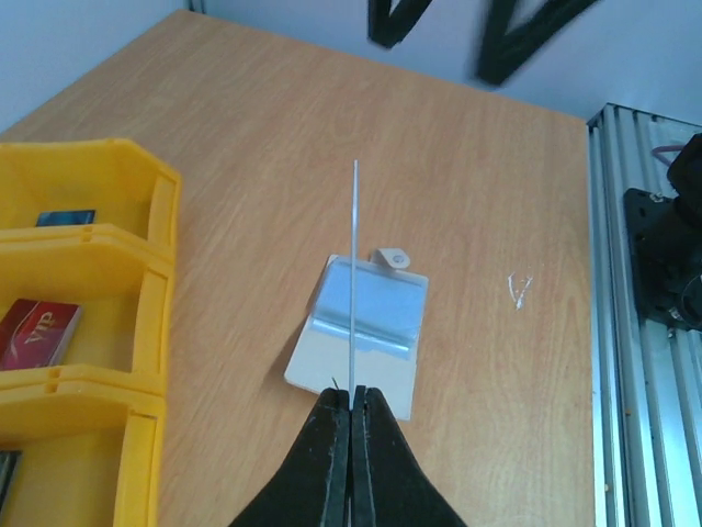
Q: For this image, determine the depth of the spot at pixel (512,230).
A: Around 499mm.
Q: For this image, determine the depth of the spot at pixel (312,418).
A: Around 78mm.
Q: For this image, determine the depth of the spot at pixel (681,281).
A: Around 459mm.
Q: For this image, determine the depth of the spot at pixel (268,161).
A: Around 524mm.
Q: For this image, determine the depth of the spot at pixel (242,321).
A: Around 393mm.
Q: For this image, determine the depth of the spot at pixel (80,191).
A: Around 436mm.
